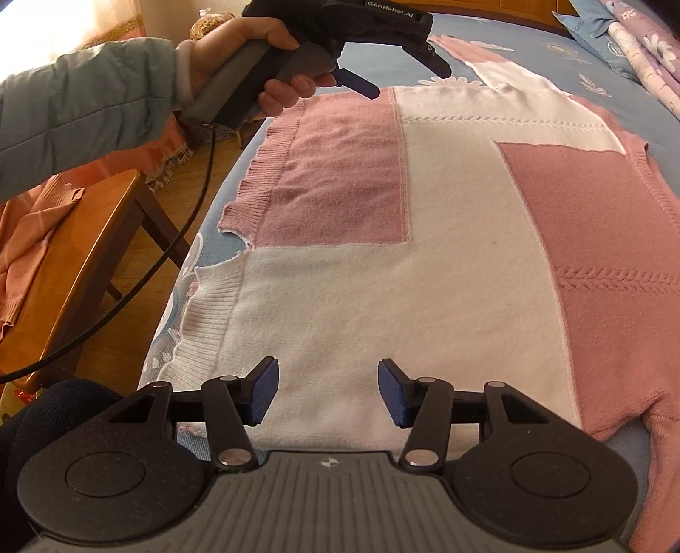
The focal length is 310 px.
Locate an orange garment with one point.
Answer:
(30, 238)

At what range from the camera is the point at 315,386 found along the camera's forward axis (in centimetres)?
18.0

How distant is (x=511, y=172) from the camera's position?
23.9 centimetres

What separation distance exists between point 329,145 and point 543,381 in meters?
0.295

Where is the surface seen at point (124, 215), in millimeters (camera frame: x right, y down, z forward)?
(-340, -129, 442)

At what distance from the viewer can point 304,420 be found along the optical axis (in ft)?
0.549

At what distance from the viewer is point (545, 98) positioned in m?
0.312

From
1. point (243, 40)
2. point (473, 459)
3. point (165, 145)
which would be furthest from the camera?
point (165, 145)

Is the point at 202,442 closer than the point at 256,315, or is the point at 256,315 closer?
the point at 202,442

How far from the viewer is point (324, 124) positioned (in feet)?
1.123

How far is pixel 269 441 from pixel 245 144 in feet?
4.393

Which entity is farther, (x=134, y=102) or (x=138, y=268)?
(x=138, y=268)

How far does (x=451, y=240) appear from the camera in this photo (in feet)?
0.702

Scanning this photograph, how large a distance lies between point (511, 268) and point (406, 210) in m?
0.093

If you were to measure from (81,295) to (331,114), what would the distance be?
42.2cm

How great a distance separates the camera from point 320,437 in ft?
0.521

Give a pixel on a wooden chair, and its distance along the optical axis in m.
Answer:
[72,255], 0.387 m

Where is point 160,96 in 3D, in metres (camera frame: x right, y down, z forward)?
(-0.128, -0.150, 0.184)

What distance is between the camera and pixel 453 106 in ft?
1.058

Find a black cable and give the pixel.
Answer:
(175, 242)
